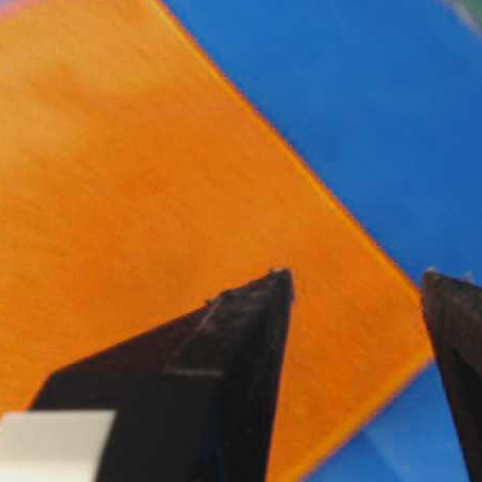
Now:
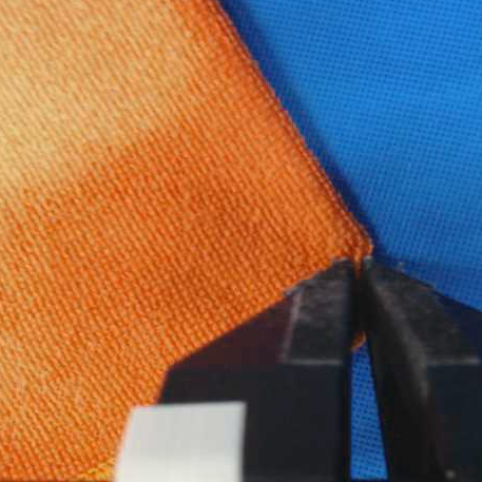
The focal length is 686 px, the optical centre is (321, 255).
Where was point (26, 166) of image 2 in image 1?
out of view
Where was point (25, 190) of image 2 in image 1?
out of view
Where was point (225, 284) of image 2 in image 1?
out of view
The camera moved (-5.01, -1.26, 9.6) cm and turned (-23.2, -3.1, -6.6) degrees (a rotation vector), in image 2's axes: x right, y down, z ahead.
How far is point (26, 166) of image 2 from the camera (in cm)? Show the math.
In image 1: out of view, so can't triangulate
Depth by eye ~ 17.4 cm
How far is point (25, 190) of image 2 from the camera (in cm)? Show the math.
In image 1: out of view, so can't triangulate
Depth by eye ~ 17.4 cm
